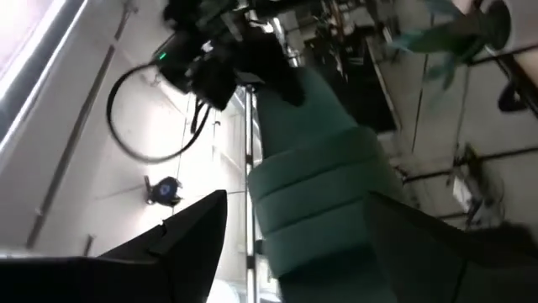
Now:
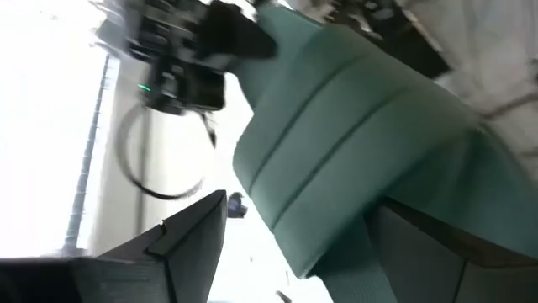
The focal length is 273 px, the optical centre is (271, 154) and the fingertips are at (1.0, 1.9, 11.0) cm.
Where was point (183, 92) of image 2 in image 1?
[201, 78]
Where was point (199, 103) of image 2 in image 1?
[208, 95]
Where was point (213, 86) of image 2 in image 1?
[223, 87]
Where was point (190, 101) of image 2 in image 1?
[203, 90]
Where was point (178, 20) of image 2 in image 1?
[232, 27]
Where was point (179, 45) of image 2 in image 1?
[223, 43]
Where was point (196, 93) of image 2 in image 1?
[210, 85]
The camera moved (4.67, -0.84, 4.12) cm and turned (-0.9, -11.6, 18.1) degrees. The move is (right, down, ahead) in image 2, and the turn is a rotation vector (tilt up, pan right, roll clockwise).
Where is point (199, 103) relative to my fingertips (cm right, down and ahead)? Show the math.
Match in image 1: (208, 95)
Lens distortion: small
With the camera's turn undone = (208, 95) rotated by (0.9, 11.6, -18.1) degrees = (248, 106)
Parallax in x = 248 − 199 = 49 px
Pixels from centre = 248 − 271 = -23 px
Depth = (focal length × move right − pixels from centre × move ahead) / parallax = (273 × 4.67 − (-23) × 4.12) / 49 = (1274.91 − (-94.76)) / 49 = 1369.67 / 49 = 28.0 cm
Right of the camera = (x − centre x) × depth / focal length = (199 − 271) × 28.0 / 273 = -7.4 cm
Down from the camera = (y − centre y) × depth / focal length = (103 − 154) × 28.0 / 273 = -5.2 cm
Offset = (right, down, depth) − fingertips = (-7.4, -5.2, 28.0) − (1.0, 1.9, 11.0) = (-8.4, -7.1, 17.0) cm
Is that point where the fingertips would close? no
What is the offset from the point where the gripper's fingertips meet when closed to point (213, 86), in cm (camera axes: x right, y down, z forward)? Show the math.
Match in image 1: (223, 87)
Lens distortion: small
With the camera's turn undone = (223, 87) rotated by (0.9, 11.6, -18.1) degrees = (259, 93)
Parallax in x = 259 − 213 = 46 px
Pixels from centre = 259 − 271 = -12 px
Depth = (focal length × move right − pixels from centre × move ahead) / parallax = (273 × 4.67 − (-12) × 4.12) / 46 = (1274.91 − (-49.44)) / 46 = 1324.35 / 46 = 28.8 cm
Right of the camera = (x − centre x) × depth / focal length = (213 − 271) × 28.8 / 273 = -6.1 cm
Down from the camera = (y − centre y) × depth / focal length = (86 − 154) × 28.8 / 273 = -7.2 cm
Offset = (right, down, depth) − fingertips = (-6.1, -7.2, 28.8) − (1.0, 1.9, 11.0) = (-7.1, -9.1, 17.8) cm
Is that point where the fingertips would close? no
